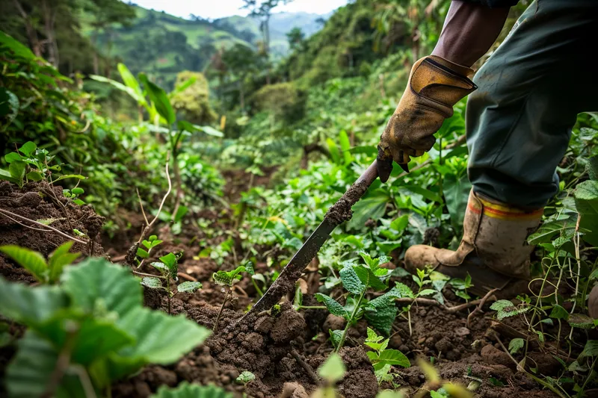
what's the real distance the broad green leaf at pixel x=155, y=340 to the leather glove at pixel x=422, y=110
Around 63.2 centimeters.
